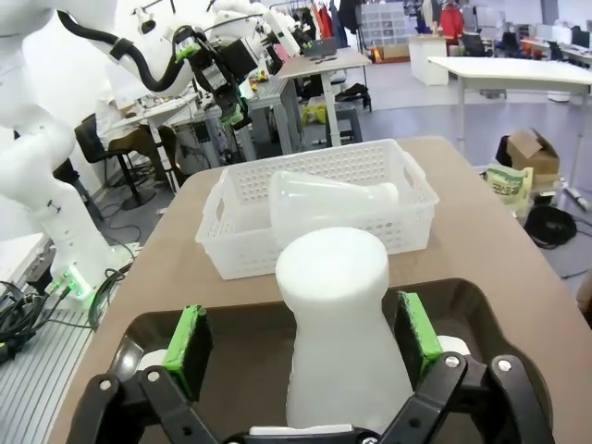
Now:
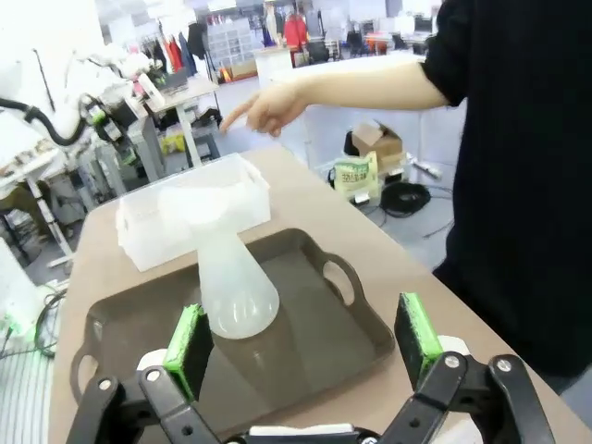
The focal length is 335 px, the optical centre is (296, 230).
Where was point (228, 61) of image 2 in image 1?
[380, 42]
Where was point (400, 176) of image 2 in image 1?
[550, 199]
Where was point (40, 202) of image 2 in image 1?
[159, 148]
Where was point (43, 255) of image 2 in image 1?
[156, 200]
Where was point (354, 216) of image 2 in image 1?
[545, 275]
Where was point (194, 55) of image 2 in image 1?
[346, 28]
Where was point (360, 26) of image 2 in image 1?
[515, 28]
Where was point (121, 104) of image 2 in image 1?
[234, 44]
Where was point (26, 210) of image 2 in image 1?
[145, 153]
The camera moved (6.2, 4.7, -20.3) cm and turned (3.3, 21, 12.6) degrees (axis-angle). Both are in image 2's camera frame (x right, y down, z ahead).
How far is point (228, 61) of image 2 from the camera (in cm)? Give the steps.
Match in image 1: (380, 42)
Lens distortion: too large to triangulate
Estimated depth ≈ 599.5 cm
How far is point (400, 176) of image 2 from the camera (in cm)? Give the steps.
Match in image 1: (550, 199)
Lens distortion: too large to triangulate
Estimated depth ≈ 230.8 cm
